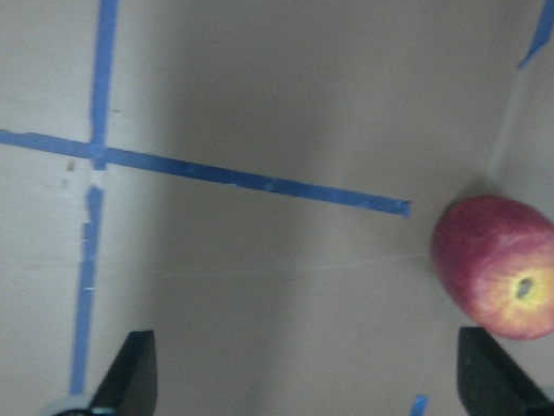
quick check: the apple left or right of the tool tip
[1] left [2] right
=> 2
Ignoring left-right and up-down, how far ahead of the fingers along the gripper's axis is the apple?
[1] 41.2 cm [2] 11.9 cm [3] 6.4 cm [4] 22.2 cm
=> 2
